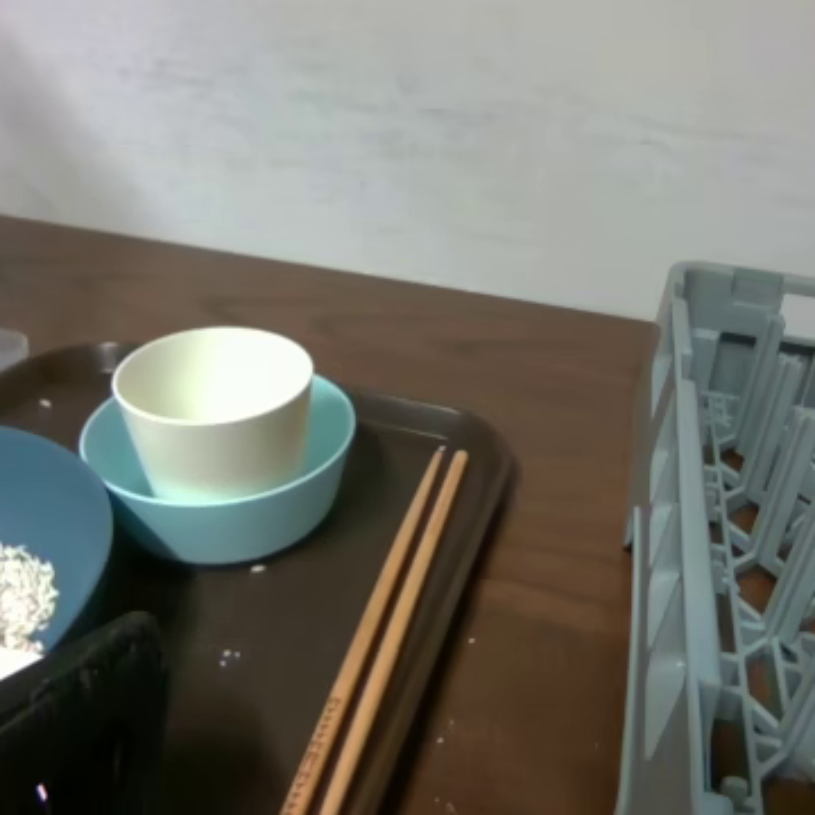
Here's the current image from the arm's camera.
Camera distance of the white cup at pixel (213, 385)? -> 33.3 cm.
Is the black tray at pixel (279, 614) on the left or right of the gripper as seen in the photo? -> Left.
How much approach distance remains between the fingertips and the black tray at pixel (279, 614)? -> 16.9 cm.
What side-to-side motion aligns the claw with the white cup at pixel (213, 385)? -> Left 13.9 cm.
